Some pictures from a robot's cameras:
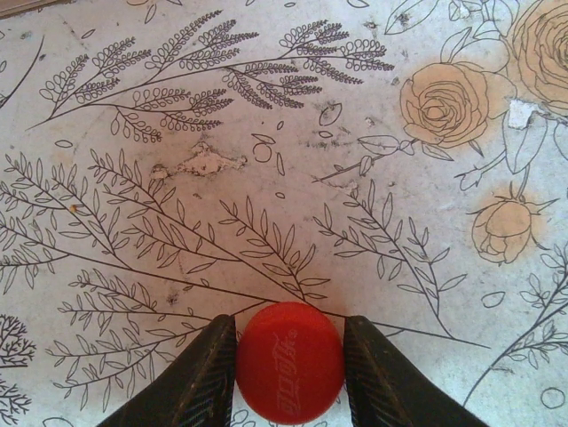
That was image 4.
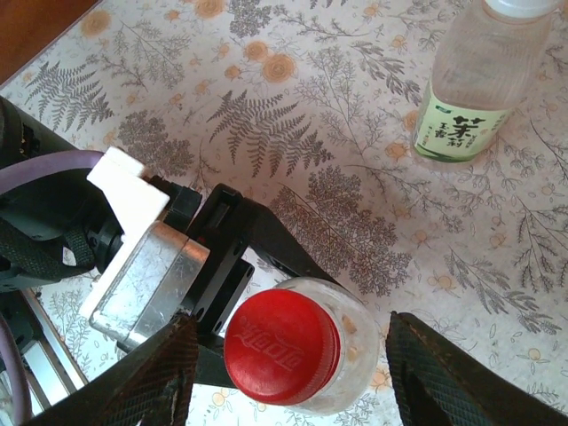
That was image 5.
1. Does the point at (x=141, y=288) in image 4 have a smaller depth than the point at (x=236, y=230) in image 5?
Yes
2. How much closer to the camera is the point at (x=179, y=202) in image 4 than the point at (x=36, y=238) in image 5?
7.4 centimeters
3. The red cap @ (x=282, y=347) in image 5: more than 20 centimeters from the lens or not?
No
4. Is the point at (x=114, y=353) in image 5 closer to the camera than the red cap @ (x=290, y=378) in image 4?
No
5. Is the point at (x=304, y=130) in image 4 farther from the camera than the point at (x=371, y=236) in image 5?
No
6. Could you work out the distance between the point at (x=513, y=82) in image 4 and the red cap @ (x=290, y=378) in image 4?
10.5 centimeters
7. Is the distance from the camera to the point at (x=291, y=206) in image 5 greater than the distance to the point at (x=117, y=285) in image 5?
Yes
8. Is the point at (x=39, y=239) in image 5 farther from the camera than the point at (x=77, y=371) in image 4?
Yes
